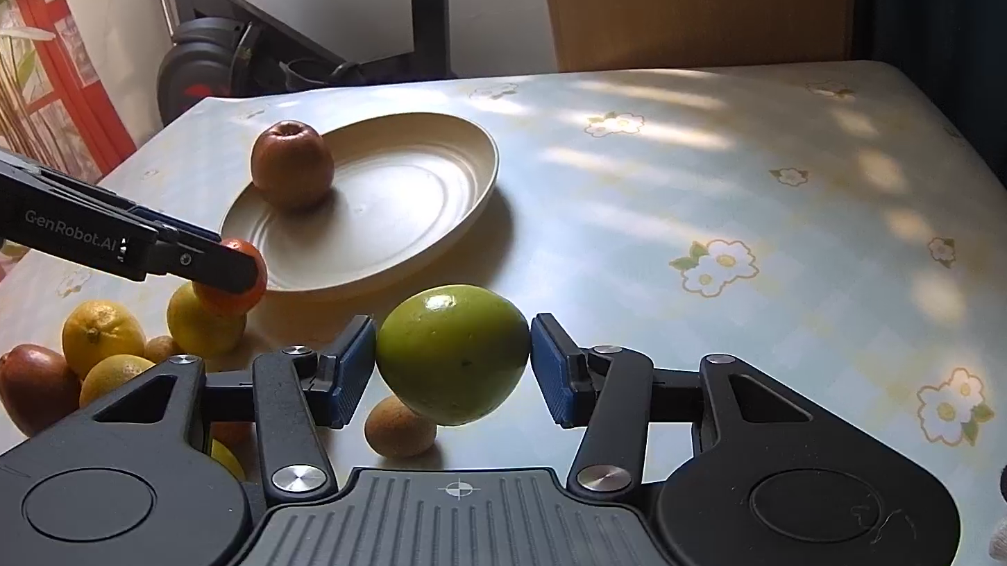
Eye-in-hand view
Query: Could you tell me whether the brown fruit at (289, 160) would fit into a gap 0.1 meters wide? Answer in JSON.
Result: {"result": true}
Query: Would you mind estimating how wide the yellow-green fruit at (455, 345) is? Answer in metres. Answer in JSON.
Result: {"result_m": 0.038}
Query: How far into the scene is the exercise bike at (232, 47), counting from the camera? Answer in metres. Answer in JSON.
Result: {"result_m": 0.998}
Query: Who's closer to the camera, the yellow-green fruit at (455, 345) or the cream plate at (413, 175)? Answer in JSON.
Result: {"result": "yellow-green fruit"}
